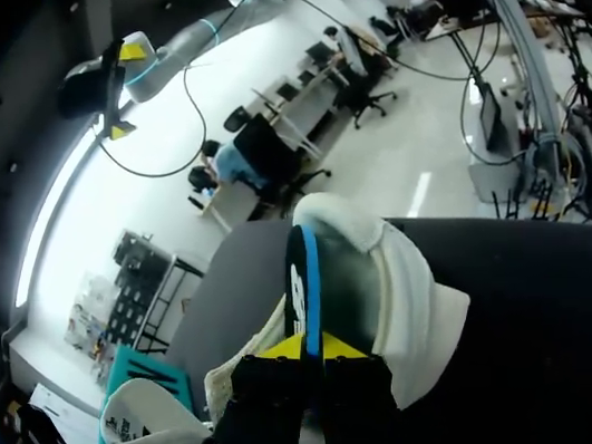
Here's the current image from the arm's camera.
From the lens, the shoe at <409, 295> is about 9.2 cm away.
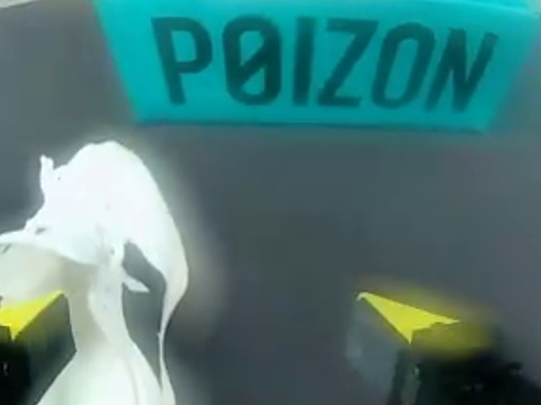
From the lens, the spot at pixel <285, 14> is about 28.5 cm away.
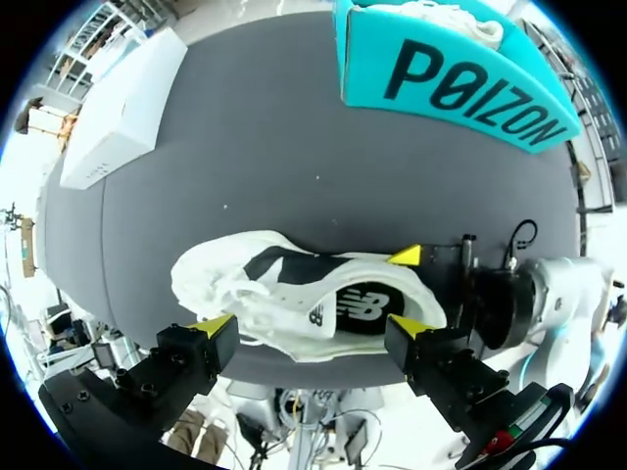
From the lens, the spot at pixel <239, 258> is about 19.7 cm away.
